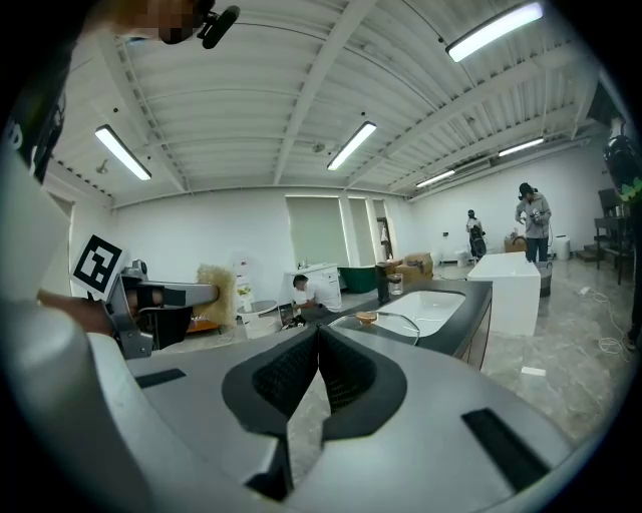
(1) Determine whether point (403, 188) is positioned farther from the camera than point (446, 225). Reply YES or NO.
Solution: YES
(2) Please report the distance between the lens and point (272, 267). Report lengths in meters.
Solution: 3.02
(3) Depth reading at point (290, 171) (meters)?
Solution: 2.99
(4) Would you say point (276, 141) lies more than 0.9 metres from where the camera is? Reply YES or NO.
Solution: YES
(5) Which is the more faraway one, point (328, 294) or point (414, 198)?
Solution: point (414, 198)
(6) How far does point (328, 294) sit from point (290, 171) (meters)?
Solution: 2.62
(7) Estimate the distance that separates point (276, 141) and point (403, 188). Report lengths in meters.
Solution: 4.26
